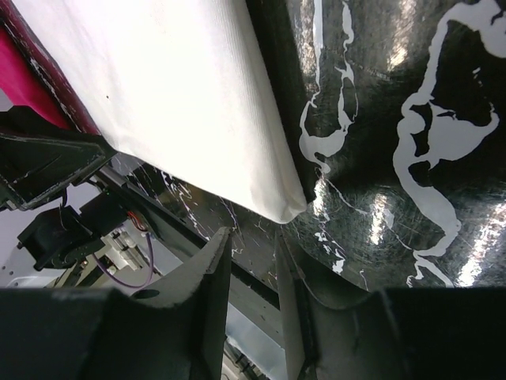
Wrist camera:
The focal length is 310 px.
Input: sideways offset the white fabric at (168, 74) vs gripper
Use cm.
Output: 4.1 centimetres to the left
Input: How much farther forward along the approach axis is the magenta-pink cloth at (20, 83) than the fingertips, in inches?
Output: 11.6 inches
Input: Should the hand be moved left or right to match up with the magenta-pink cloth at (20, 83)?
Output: Left
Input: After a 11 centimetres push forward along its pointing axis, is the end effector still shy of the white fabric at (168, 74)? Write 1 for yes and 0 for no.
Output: 0
